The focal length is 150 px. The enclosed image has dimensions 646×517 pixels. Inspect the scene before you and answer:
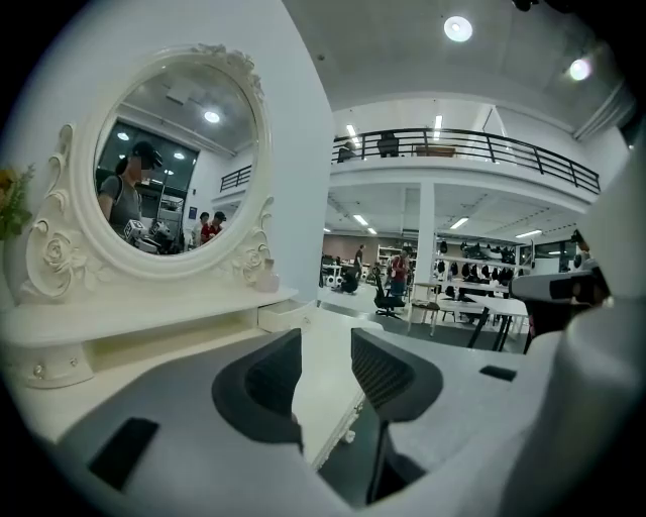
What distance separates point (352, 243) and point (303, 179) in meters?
4.411

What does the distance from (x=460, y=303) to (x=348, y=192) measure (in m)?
3.206

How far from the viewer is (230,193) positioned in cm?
40.9

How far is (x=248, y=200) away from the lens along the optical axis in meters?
0.437

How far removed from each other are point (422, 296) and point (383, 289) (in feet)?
3.393

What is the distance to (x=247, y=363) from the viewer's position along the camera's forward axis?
63 millimetres

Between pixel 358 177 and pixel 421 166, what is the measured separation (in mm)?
1160

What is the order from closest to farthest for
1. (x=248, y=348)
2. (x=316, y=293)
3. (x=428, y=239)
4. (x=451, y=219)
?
(x=248, y=348) → (x=316, y=293) → (x=428, y=239) → (x=451, y=219)

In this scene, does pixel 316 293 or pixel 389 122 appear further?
pixel 389 122

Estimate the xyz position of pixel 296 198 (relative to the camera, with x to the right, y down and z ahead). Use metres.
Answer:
(-0.138, -0.272, 0.697)

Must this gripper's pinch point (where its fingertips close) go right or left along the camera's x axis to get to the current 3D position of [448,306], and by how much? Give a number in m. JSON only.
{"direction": "right", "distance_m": 2.026}

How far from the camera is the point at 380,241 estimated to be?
4701mm

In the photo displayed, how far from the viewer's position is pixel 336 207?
4088mm

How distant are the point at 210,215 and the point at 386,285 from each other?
3323 mm

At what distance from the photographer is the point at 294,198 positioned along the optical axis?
685mm

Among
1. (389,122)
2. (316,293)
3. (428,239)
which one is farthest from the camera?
(389,122)

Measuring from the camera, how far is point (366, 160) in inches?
102.46

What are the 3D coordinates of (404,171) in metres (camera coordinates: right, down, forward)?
(1.404, -1.491, 2.325)

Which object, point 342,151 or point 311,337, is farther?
point 342,151

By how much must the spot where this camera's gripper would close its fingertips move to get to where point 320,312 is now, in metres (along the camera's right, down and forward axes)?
(-0.026, 0.171, 0.461)

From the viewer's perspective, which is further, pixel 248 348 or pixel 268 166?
pixel 268 166

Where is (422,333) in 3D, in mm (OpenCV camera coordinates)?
(1360, 1102, 1777)

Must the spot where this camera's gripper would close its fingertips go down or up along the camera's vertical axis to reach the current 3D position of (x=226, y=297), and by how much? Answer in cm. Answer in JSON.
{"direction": "down", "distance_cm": 5.8}

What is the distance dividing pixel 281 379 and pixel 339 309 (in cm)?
292.9

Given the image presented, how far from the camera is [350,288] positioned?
426.3 cm

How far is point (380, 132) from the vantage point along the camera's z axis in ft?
8.864

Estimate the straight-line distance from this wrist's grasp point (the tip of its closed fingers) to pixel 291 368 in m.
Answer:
0.046
